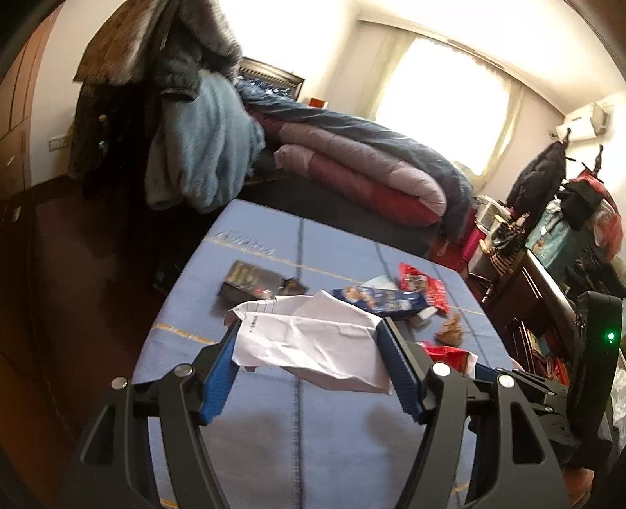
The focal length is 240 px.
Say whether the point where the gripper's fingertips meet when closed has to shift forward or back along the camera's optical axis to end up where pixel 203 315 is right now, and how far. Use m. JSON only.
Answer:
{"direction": "forward", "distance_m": 0.093}

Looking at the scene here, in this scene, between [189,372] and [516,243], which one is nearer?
[189,372]

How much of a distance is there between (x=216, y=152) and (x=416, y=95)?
3103mm

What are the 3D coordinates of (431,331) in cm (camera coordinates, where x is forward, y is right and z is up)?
(32.7, 18.0, -10.9)

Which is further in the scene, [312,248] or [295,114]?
[295,114]

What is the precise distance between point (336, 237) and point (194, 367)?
1.340 ft

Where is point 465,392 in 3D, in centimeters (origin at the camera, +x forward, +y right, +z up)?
(5.7, 4.8, -4.2)

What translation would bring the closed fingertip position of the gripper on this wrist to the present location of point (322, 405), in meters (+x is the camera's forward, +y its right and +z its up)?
(0.060, 0.008, -0.097)

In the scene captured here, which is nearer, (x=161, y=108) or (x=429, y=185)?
(x=161, y=108)

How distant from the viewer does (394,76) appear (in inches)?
94.20

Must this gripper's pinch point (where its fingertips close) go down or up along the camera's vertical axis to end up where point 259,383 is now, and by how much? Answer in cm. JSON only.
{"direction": "down", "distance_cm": 7.4}

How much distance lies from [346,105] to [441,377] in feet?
11.955

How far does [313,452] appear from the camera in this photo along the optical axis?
0.492 feet

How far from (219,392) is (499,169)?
11.142ft

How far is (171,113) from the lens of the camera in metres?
0.361

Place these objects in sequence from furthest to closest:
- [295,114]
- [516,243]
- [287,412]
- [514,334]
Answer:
[516,243], [514,334], [295,114], [287,412]

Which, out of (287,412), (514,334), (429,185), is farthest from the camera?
(514,334)

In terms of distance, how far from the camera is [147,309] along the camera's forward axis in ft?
2.421

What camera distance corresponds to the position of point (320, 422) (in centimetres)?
17.5

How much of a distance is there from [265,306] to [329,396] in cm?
13.1

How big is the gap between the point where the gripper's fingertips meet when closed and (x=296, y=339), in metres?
0.029

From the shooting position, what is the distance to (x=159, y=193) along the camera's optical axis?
1.468ft

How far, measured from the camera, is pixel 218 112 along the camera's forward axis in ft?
1.502

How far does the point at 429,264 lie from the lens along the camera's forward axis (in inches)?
20.84

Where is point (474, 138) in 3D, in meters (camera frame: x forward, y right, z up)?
(2.221, 2.007, 1.525)

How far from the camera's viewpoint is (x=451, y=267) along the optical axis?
1.960 m

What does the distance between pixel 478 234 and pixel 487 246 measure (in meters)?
0.358
